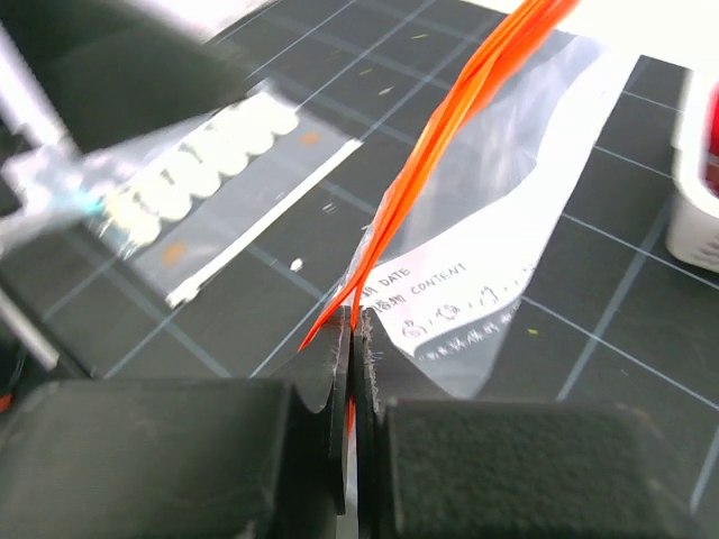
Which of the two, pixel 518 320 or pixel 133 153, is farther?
pixel 133 153

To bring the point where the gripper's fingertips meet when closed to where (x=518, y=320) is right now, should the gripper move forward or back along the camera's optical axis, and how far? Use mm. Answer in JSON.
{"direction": "forward", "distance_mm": 234}

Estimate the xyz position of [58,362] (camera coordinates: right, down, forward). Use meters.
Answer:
(-0.271, 0.084, 0.391)

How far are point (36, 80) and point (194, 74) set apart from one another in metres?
0.051

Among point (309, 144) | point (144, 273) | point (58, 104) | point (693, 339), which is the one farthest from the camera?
point (309, 144)

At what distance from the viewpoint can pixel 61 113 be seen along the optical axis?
13.7 cm

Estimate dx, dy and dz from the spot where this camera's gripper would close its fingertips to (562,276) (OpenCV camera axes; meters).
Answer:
(0.187, -0.011, 0.253)

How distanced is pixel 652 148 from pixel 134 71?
0.524 meters

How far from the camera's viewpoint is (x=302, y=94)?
56.8 centimetres

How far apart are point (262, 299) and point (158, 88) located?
0.979 ft

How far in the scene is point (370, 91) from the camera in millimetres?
561

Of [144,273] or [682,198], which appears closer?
[682,198]

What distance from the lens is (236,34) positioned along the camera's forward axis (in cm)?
65.5

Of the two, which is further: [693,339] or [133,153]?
[133,153]

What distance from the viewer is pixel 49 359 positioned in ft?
1.283

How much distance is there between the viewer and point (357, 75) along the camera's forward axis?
0.581 m

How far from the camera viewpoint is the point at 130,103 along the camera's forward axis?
0.132 meters

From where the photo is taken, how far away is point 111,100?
13.3 cm

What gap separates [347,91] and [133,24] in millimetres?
475

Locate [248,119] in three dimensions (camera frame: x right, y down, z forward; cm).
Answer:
(-13.8, -18.3, 53.8)

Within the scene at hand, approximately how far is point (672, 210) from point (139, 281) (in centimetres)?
53.2

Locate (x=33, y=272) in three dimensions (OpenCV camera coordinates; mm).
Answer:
(-338, 3, 448)

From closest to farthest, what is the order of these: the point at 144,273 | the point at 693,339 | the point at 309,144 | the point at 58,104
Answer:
the point at 58,104
the point at 693,339
the point at 144,273
the point at 309,144

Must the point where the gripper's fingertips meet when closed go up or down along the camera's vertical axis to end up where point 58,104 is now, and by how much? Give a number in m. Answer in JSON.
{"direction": "up", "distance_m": 0.069}

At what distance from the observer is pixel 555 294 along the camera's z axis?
1.289 feet

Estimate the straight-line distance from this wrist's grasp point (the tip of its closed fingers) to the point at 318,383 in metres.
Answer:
0.065

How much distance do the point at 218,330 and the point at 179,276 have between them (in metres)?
0.076
